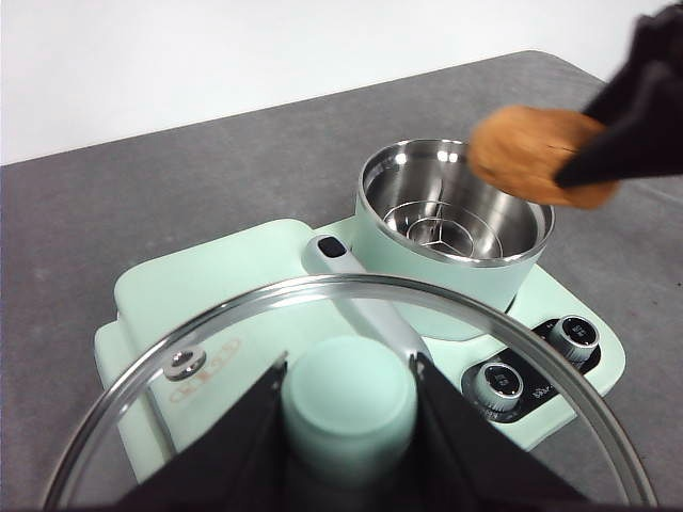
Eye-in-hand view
Operator: The spot at 148,201 vs the spot at 577,360: is the first one farther from the camera?
Robot: yes
Operator: Where along the depth axis is the spot at 455,329, counting from the camera? Give it in cm.
Robot: 38.7
Operator: Estimate depth: the spot at 301,329. Give it in cm.
Robot: 34.6
Operator: Is the spot at 489,249 nearer to the camera than the spot at 222,73, or the other way round?
Robot: spot at 489,249
Operator: How long would a straight line from the spot at 345,267 to the spot at 489,249 be? Give it in cm.
Robot: 16.2
Operator: Guess how far the spot at 345,267 is from the lens. Give it in cm.
Robot: 34.3
